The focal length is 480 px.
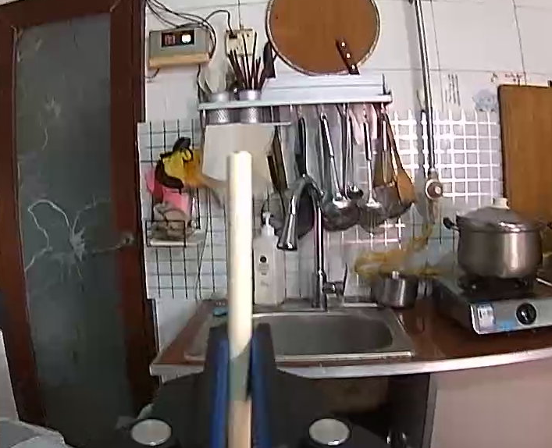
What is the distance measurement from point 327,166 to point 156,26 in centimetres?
75.2

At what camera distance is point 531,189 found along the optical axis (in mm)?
1467

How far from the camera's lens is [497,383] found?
3.283ft

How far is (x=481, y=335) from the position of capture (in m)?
1.080

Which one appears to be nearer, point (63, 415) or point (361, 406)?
point (361, 406)

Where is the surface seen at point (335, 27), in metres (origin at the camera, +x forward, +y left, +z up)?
(1.466, -0.201, 0.635)

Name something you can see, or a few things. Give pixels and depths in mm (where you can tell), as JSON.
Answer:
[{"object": "steel pot", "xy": [499, 240], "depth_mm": 1128}, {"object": "dark-framed glass door", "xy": [71, 202]}, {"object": "wall rack", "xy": [325, 97], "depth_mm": 1424}]

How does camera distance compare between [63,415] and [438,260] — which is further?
[63,415]

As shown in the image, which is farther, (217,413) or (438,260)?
(438,260)

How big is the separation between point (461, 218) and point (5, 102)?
1609mm

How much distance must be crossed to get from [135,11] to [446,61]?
3.531ft

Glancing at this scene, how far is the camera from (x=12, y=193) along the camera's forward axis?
1598 mm

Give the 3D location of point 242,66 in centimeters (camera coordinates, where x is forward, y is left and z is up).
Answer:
(145.9, 10.1, 49.5)

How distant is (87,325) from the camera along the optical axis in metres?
1.633

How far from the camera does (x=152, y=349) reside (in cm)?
160.5

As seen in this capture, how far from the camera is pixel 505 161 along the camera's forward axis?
4.828 feet

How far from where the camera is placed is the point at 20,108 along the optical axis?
5.171 ft

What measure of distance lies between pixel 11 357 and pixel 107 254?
627mm
